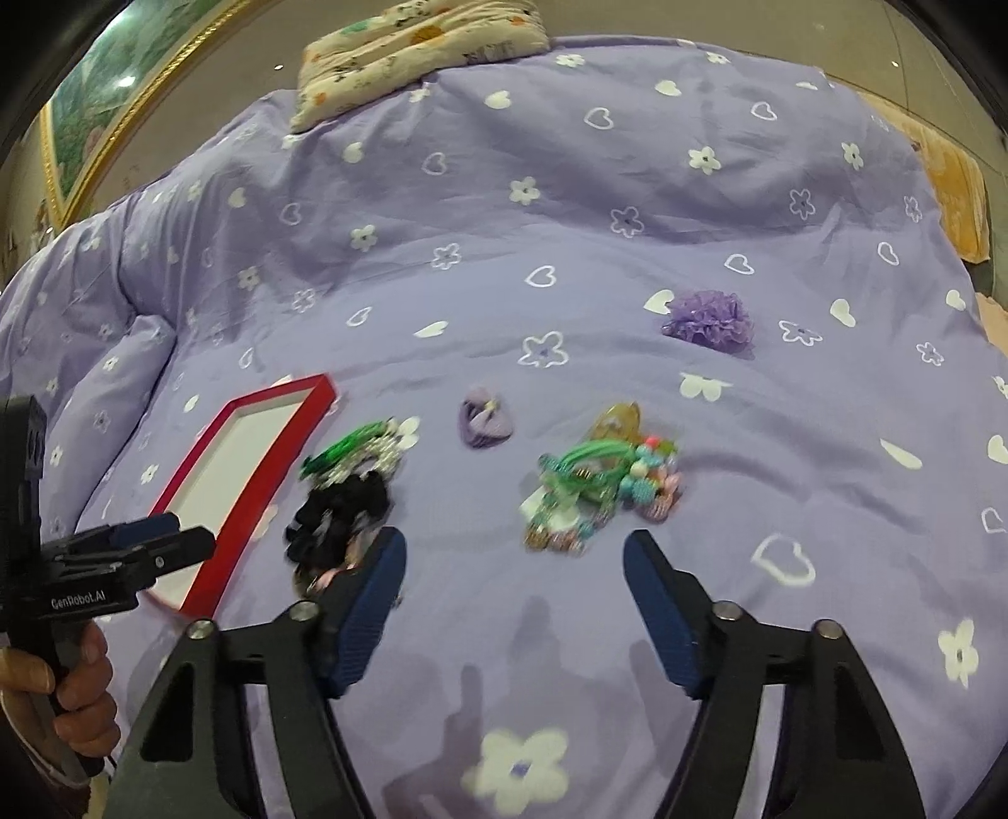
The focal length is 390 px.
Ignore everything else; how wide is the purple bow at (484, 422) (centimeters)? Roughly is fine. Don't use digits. Four centimetres.
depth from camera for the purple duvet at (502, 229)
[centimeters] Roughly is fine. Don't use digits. Forty-seven centimetres.
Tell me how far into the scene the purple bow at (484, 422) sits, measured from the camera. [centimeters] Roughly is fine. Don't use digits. Twenty-seven centimetres.
